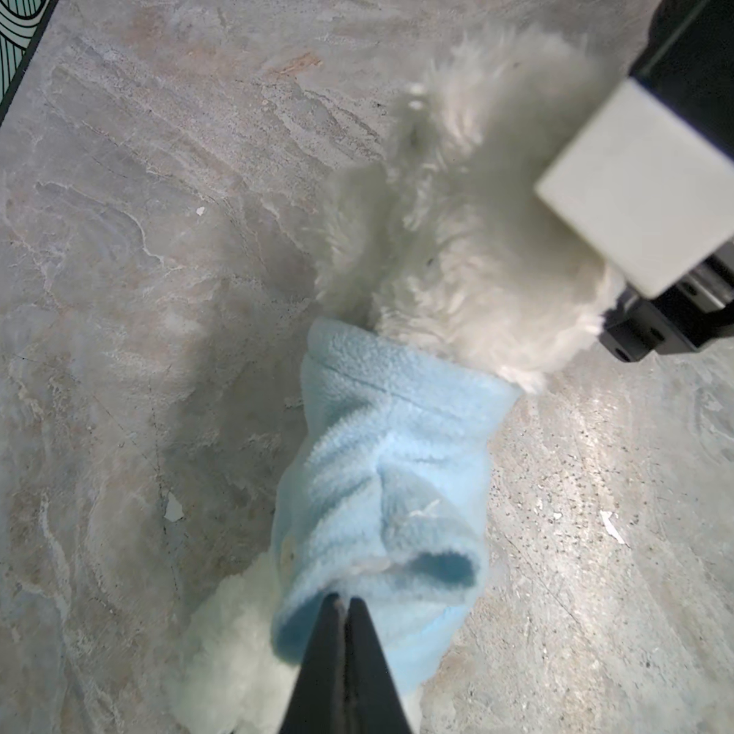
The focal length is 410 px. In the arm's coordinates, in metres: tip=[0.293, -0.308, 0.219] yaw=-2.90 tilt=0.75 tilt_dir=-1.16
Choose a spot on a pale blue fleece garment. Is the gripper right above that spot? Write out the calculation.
Pale blue fleece garment: at (375, 401)
Where the gripper would land: (381, 537)
Error right in the picture ≈ 0.008 m
Error up in the picture ≈ 0.053 m
Picture right, in the arm's axes = (cos(yaw), sin(yaw)) = (cos(-2.90), sin(-2.90)) = (-0.971, -0.239)
Picture up, in the arm's axes = (-sin(yaw), cos(yaw)) = (0.239, -0.971)
Move = error right × picture right + error up × picture up = 0.008 × (-0.971, -0.239) + 0.053 × (0.239, -0.971) = (0.005, -0.053) m
Goal = tip + move = (0.293, -0.308) + (0.005, -0.053) = (0.298, -0.361) m
Distance to move = √(0.005² + (-0.053)²) = 0.053 m
Lined up (within 0.02 m)? 0.053 ≥ 0.02, so no
